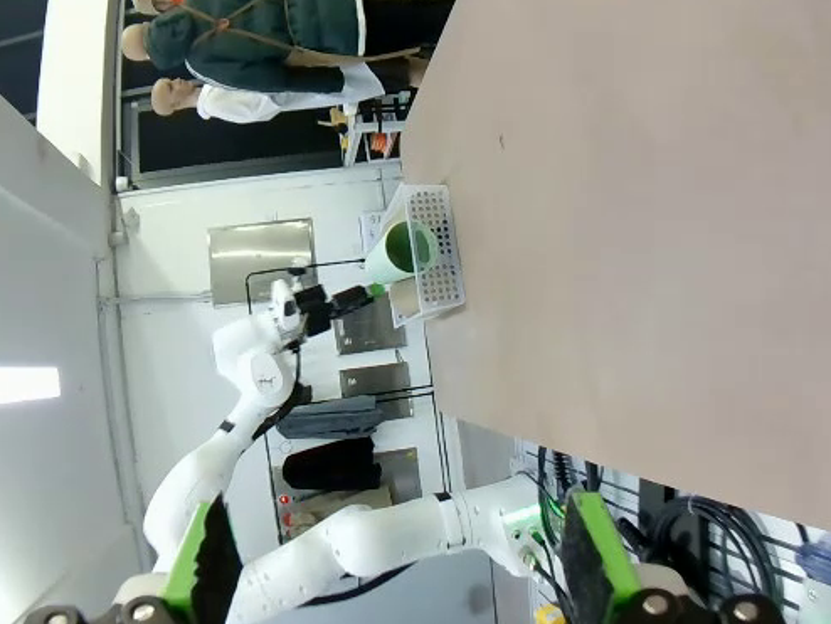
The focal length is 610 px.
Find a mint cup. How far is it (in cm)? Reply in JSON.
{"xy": [391, 259], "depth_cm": 101.5}
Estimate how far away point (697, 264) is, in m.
0.367
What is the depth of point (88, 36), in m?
3.913
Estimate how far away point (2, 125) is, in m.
2.483
